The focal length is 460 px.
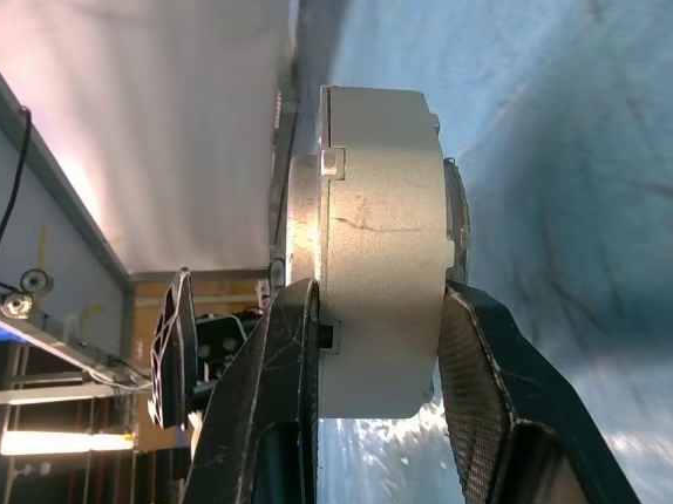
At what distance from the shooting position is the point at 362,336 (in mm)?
94

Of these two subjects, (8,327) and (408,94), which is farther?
(8,327)

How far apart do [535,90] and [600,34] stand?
0.027m

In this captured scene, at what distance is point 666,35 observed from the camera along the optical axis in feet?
0.329

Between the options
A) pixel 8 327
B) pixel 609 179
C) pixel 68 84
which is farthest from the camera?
pixel 68 84

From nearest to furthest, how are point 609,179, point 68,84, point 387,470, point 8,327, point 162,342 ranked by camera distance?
point 609,179 → point 162,342 → point 387,470 → point 8,327 → point 68,84

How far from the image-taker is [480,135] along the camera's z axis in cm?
17.6

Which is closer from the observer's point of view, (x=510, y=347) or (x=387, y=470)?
(x=510, y=347)

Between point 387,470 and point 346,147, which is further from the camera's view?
point 387,470

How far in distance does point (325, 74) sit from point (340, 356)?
483 mm

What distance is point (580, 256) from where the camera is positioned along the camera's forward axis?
125 millimetres

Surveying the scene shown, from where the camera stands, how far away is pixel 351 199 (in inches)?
3.65

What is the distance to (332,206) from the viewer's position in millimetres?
92

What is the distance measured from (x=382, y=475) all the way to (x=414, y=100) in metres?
0.289

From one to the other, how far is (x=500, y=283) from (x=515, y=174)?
0.038 m

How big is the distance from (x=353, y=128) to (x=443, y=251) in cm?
3.5

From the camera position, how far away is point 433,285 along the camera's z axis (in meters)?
0.091

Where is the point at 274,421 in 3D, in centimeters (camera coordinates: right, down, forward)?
(-0.8, 2.2, 6.1)

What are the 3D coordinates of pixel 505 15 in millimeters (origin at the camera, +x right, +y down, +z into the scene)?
(58, -80, 157)

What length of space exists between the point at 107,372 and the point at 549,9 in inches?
44.26

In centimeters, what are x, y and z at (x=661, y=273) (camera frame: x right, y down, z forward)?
(7.1, 0.5, 10.3)

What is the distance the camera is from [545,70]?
0.138 metres

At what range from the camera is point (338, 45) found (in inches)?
17.64
